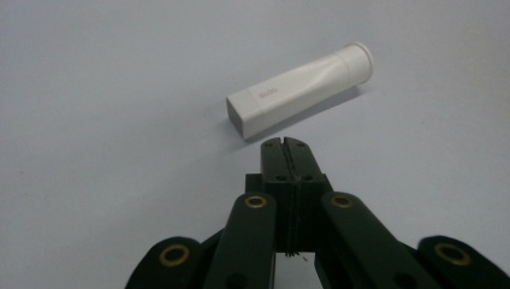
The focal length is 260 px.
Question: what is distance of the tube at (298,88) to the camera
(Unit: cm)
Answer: approximately 14.4 centimetres

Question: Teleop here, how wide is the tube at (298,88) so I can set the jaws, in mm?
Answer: approximately 23 millimetres

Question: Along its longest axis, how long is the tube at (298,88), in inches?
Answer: approximately 3.6 inches

